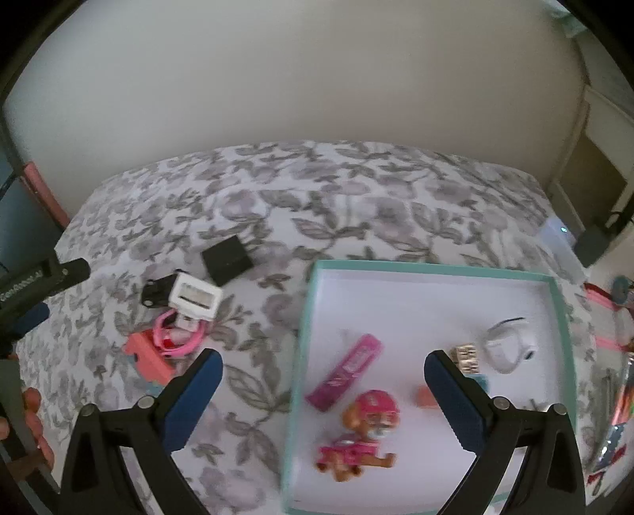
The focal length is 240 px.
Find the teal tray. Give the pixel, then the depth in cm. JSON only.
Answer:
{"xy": [432, 268], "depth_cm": 22.1}

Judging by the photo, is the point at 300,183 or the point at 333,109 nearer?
the point at 300,183

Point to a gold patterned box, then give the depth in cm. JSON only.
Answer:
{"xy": [466, 356], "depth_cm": 18.0}

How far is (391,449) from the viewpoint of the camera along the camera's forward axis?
162 millimetres

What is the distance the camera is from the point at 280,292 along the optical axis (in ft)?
0.833

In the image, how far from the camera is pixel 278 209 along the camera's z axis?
0.320 meters

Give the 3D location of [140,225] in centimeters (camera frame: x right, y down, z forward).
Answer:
(-33.6, -10.0, 35.5)

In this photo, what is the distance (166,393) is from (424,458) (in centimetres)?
20.1

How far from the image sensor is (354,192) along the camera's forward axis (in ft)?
1.053

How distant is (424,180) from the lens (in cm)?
32.7

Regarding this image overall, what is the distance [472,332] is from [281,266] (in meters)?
0.217

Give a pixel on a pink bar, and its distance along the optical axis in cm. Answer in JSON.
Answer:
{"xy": [344, 372], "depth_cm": 19.3}

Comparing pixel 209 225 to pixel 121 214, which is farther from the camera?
pixel 121 214

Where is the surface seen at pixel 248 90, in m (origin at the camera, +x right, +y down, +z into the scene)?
(-0.146, -0.378, 0.366)

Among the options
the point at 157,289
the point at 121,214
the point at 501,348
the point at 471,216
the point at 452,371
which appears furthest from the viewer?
the point at 121,214

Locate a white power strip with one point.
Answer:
(562, 238)

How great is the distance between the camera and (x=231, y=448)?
173mm

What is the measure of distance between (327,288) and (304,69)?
1.320 ft

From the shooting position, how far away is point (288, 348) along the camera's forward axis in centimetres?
22.2

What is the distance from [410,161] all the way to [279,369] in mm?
369

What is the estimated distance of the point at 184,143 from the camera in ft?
1.556
